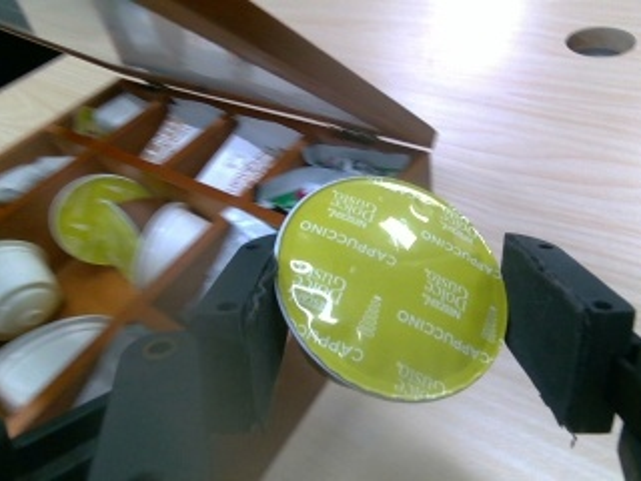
range to the pale desk at (635, 181): 22.7 cm
camera proximity the spot at (441, 413) vs the yellow-green coffee capsule at (391, 285): the yellow-green coffee capsule at (391, 285)
the pale desk at (635, 181) ↔ the spot at (259, 323) distance: 24.3 cm
